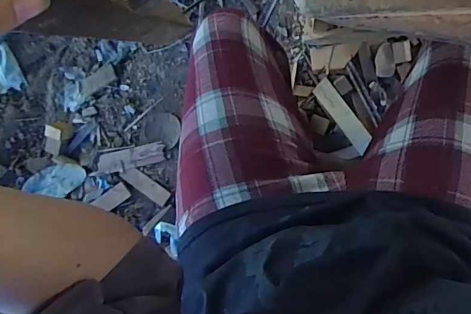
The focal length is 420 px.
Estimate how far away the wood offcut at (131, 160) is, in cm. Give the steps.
Edge pixels: (96, 164), (164, 153)
Real span: about 17.8 cm
Apparent span = sqrt((164 - 96)^2 + (164 - 153)^2) = 69 px
Distance from the camera = focal length * real span / apparent span = 420 * 17.8 / 69 = 108.3 cm
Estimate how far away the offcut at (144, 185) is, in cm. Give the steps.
Edge pixels: (123, 171), (167, 202)
Real span: about 13.7 cm
Apparent span = sqrt((167 - 123)^2 + (202 - 171)^2) = 54 px
Distance from the camera = focal length * real span / apparent span = 420 * 13.7 / 54 = 106.6 cm
